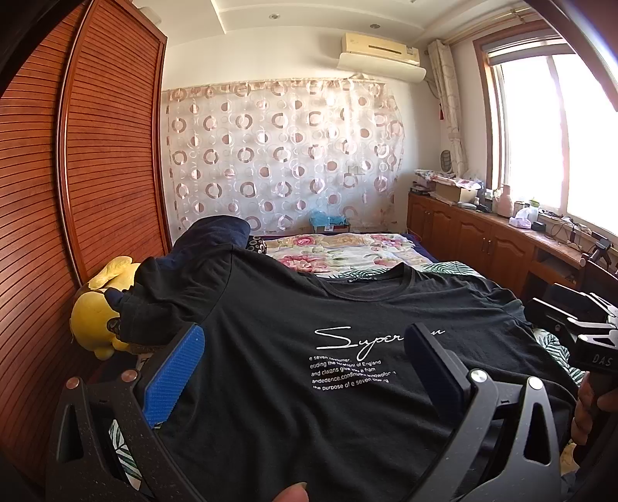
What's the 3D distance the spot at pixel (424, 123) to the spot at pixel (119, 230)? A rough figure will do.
2.5 meters

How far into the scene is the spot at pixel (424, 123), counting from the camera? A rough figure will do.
1.8 meters

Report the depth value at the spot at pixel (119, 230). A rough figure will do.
0.7 meters

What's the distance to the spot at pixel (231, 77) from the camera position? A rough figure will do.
1.6 meters

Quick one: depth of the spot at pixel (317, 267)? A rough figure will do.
1.1 meters

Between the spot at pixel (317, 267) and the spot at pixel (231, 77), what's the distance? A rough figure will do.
1.8 meters

